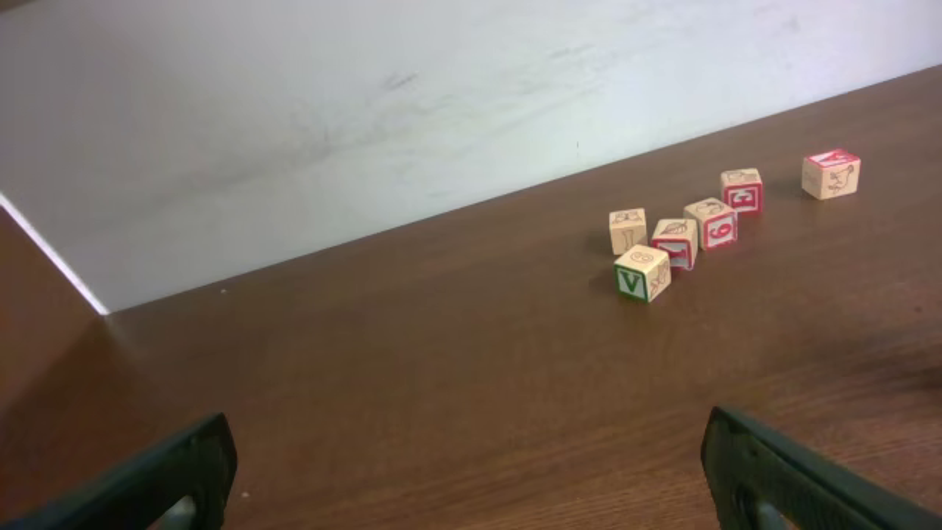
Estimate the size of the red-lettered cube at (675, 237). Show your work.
Actual span ≈ 3.8 cm
Edges: (672, 266), (677, 220)
Span in pixels = √((677 - 672)² + (266 - 220)²) = 46 px
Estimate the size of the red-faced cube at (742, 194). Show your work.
Actual span ≈ 3.9 cm
Edges: (742, 170), (742, 212)
Span in pixels = 212 - 170 = 42 px
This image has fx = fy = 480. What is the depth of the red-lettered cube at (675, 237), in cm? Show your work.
Distance from the camera = focal length · actual span / span in pixels = 480 · 3.8 / 46 = 39.7 cm
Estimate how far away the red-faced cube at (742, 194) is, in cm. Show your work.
Distance from the camera = focal length · actual span / span in pixels = 480 · 3.9 / 42 = 44.6 cm
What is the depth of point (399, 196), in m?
0.623
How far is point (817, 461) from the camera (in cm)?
7.2
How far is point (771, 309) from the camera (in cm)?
32.5
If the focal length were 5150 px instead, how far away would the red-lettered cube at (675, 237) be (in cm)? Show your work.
Distance from the camera = focal length · actual span / span in pixels = 5150 · 3.8 / 46 = 425.4 cm
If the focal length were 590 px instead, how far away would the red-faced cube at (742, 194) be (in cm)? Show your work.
Distance from the camera = focal length · actual span / span in pixels = 590 · 3.9 / 42 = 54.8 cm
